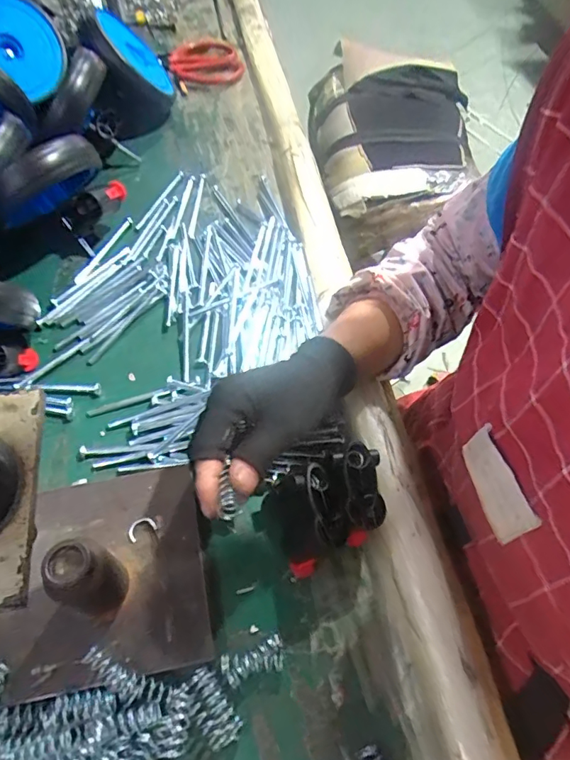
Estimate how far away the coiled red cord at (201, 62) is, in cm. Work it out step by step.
Opposite edges: (167, 65), (244, 65)
Real span ≈ 11.4 cm
Span in the image = 244 - 167 = 77 px
Focal length ≈ 490 px
Distance = focal length × real span / span in the image = 490 × 11.4 / 77 = 72.5 cm
